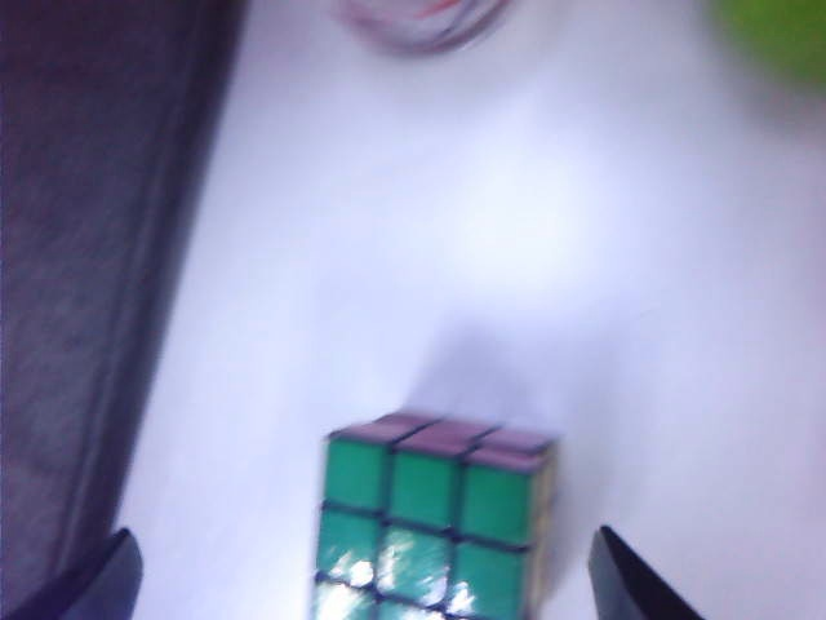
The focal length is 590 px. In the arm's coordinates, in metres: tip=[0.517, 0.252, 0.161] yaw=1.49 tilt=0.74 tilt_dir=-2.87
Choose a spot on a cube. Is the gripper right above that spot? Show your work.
Cube: at (438, 523)
Going straight down, the gripper lands at: (457, 482)
Offset right in the image ~ -0.005 m
Offset up in the image ~ -0.011 m
Image right, in the arm's axes = (cos(yaw), sin(yaw)) = (cos(1.49), sin(1.49)) = (0.081, 0.997)
Image up, in the arm's axes = (-sin(yaw), cos(yaw)) = (-0.997, 0.081)
Move = offset right * image right + offset up * image up = -0.005 * (0.081, 0.997) + (-0.011) * (-0.997, 0.081) = (0.011, -0.006) m
Target = tip + move = (0.517, 0.252) + (0.011, -0.006) = (0.528, 0.246) m
Length of the move = sqrt(0.011**2 + (-0.006)**2) = 0.013 m
Lined up (within 0.02 m)? 0.013 < 0.02, so yes
